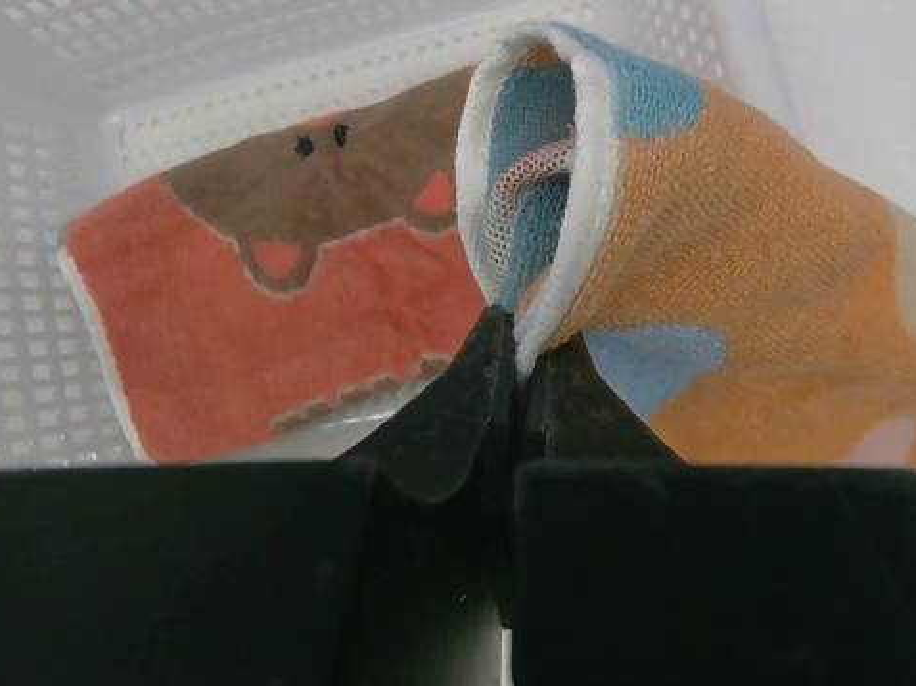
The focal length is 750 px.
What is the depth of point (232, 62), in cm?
37.1
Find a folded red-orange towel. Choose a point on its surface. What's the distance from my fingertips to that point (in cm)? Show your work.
Where the fingertips would meet: pixel (533, 322), depth: about 14.9 cm
Folded red-orange towel: pixel (259, 317), depth: about 33.8 cm
Forward = object depth - fingertip depth = 33.8 - 14.9 = 18.9 cm
Right of the fingertips: about -13.1 cm
Down from the fingertips: about 1.8 cm
Distance = sqrt(forward^2 + right^2 + down^2) = sqrt(18.9^2 + (-13.1)^2 + 1.8^2) = 23.1 cm
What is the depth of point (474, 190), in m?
0.137
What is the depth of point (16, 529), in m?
0.032
